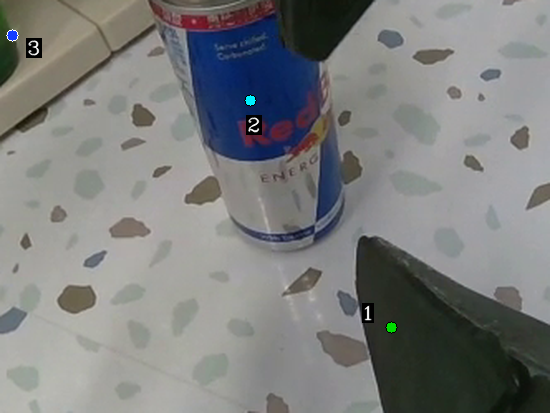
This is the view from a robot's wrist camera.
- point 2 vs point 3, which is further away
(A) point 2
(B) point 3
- (B)
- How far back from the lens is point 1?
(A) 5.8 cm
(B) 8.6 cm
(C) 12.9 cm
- (C)
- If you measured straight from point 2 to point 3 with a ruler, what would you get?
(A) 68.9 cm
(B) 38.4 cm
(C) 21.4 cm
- (C)
